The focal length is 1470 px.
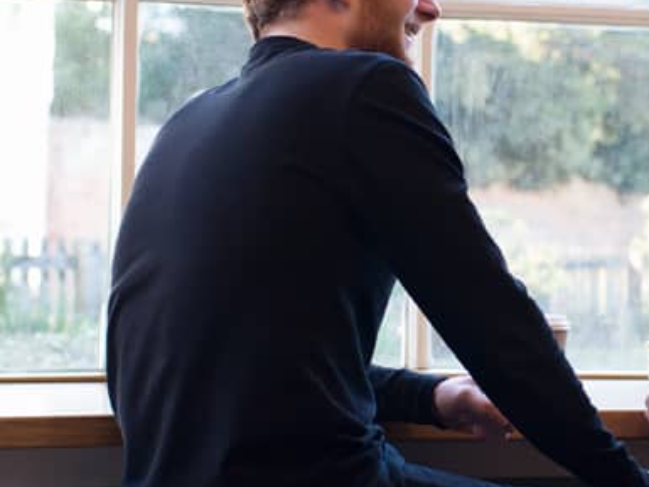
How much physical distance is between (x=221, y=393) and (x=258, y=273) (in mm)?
137

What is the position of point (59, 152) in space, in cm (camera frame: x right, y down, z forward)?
(-51, -18, 299)

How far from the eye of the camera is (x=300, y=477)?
1.63 metres

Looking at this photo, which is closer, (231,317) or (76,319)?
(231,317)

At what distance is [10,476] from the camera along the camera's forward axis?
219cm

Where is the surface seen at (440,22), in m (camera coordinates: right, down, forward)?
(0.24, -0.46, 3.04)

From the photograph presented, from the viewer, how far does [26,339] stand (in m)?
2.97

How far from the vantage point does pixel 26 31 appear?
2979 mm

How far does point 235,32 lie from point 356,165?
1410mm

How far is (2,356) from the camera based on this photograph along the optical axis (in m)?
2.97

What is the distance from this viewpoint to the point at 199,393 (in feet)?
5.45

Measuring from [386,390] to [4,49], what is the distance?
1.27 metres

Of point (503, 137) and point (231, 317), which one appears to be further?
point (503, 137)

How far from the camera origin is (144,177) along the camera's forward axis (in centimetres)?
183

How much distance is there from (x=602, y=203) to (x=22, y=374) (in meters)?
1.22

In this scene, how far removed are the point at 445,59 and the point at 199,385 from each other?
1557mm

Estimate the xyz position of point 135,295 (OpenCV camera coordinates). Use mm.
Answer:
(-216, 61, 1751)

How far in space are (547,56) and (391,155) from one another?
4.92 feet

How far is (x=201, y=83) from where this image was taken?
9.81 feet

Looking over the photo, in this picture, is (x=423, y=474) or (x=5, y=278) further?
(x=5, y=278)

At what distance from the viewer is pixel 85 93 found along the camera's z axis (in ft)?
9.81
